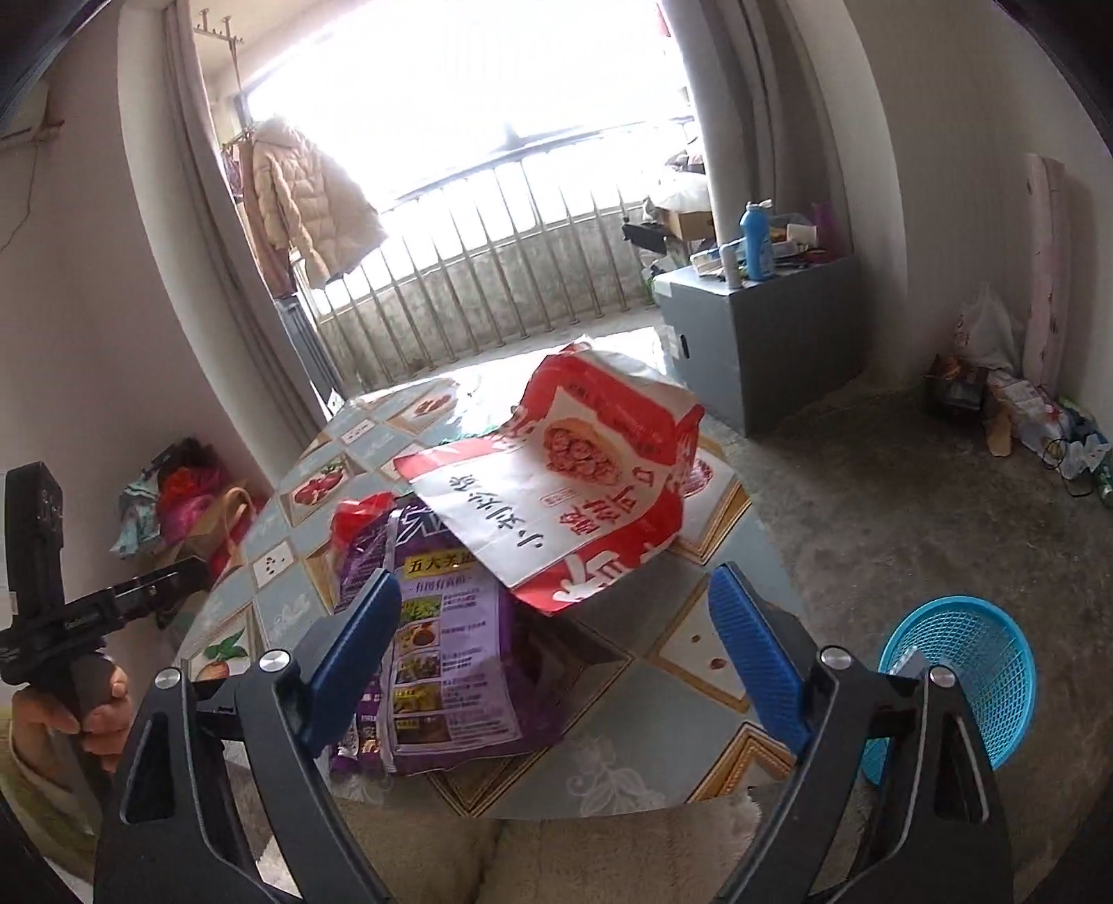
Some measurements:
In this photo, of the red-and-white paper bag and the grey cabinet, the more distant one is the grey cabinet.
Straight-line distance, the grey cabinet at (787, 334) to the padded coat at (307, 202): 204.8 cm.
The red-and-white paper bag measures 15.9 cm across.
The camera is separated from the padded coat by 150.1 cm.
